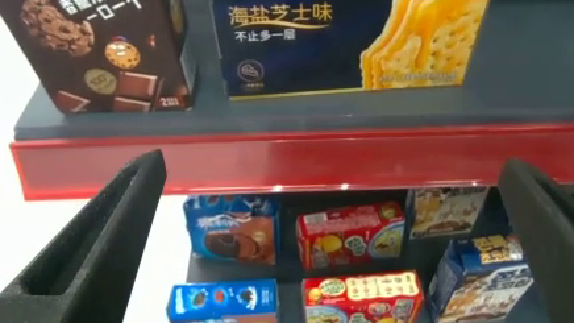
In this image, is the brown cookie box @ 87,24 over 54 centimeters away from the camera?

no

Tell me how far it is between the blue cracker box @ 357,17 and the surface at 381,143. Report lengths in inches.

approx. 2.9 inches

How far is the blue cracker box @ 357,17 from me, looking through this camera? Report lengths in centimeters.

approx. 24.6 centimeters

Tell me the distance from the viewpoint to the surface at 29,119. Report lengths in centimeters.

approx. 28.0 centimeters

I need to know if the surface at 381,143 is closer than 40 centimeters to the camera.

yes

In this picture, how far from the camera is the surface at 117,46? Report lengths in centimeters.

approx. 24.5 centimeters

